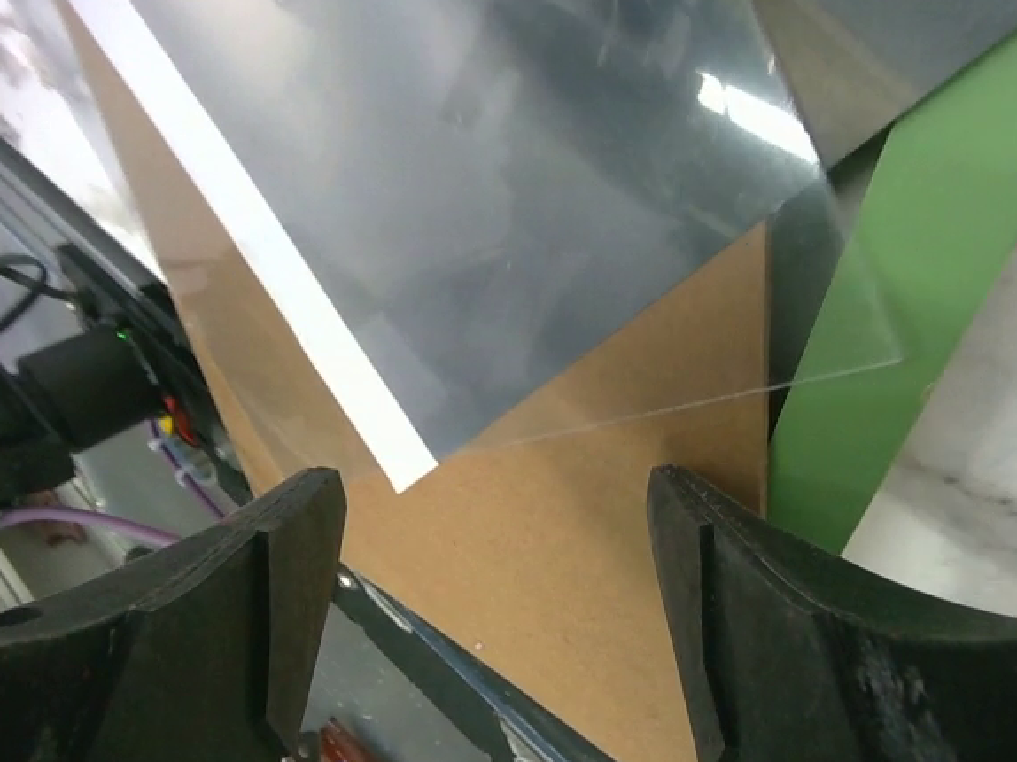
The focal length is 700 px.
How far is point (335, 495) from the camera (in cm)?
13.8
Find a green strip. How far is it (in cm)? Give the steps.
Location: (966, 167)
Opposite edges: (860, 217), (989, 287)
Size in the image = sqrt((989 - 860)**2 + (287 - 217)**2) = 147 px
True size ~ 2.0 cm
Distance = focal length * true size / size in the image = 700 * 2.0 / 147 = 9.5 cm
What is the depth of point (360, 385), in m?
0.245
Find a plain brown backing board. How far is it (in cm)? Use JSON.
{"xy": [516, 548], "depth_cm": 21.8}
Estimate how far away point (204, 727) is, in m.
0.082
